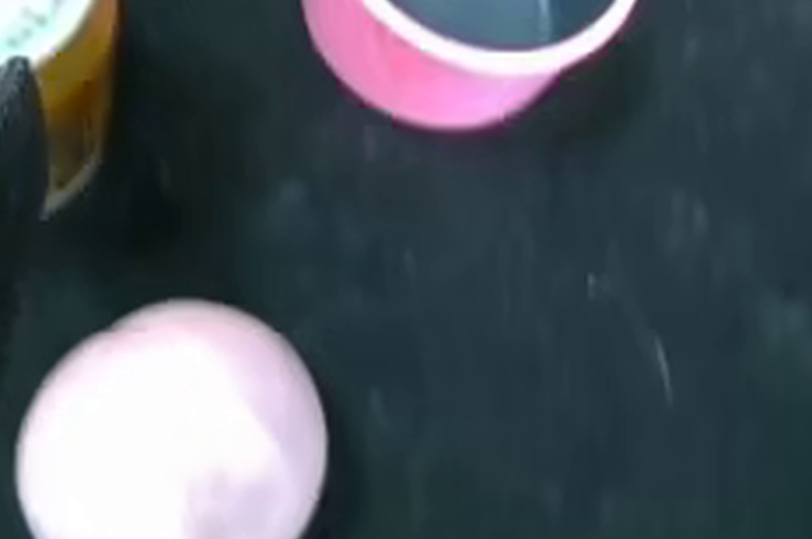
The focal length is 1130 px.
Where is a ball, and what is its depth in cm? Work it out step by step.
Position in the image: (169, 435)
Edge pixels: (19, 456), (323, 456)
Apparent size = 323 - 19 = 304 px
Actual size ≈ 6.6 cm
Depth = focal length · actual size / apparent size = 1130 · 6.6 / 304 = 24.5 cm
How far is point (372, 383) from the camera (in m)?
0.299
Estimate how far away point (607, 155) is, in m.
0.339
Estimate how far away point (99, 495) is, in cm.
23.3
